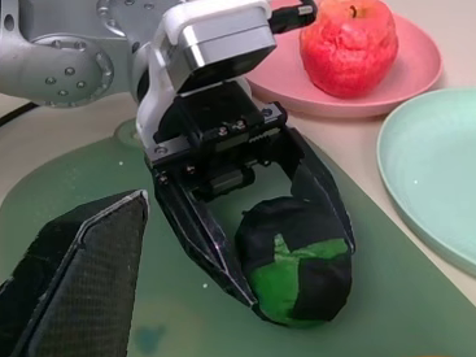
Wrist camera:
Does the dark green lumpy ball seen at x=296, y=255 fit in 2.9 centimetres of space side to side? (Y/N) -> N.
Depth of the dark green lumpy ball seen at x=296, y=255 from the viewer? No need to be exact. -> 22 centimetres.
